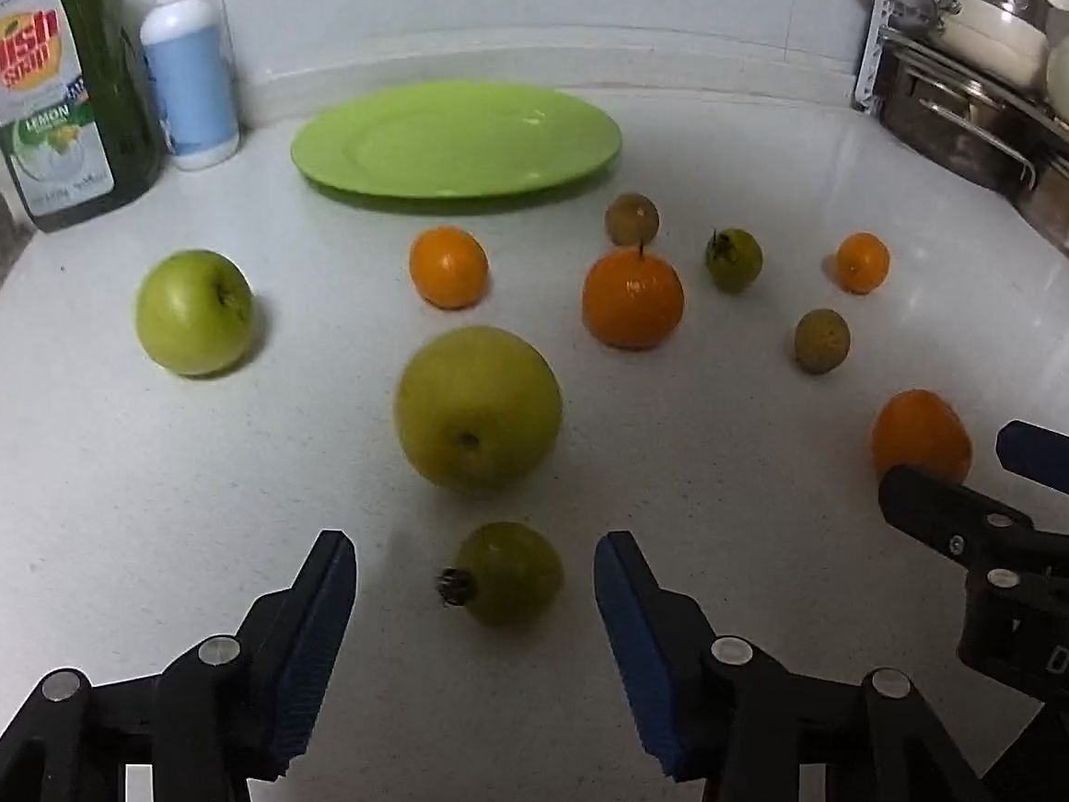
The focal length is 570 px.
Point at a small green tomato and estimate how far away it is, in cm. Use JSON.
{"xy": [509, 571], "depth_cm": 13.5}
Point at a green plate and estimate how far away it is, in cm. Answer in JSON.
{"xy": [456, 140], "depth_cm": 36.7}
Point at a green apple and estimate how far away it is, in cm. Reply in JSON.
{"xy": [193, 310], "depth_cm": 18.9}
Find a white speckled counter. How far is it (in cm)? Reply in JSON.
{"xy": [113, 511], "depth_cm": 17.1}
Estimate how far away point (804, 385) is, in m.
0.208
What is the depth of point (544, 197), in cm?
31.3
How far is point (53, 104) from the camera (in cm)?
26.4
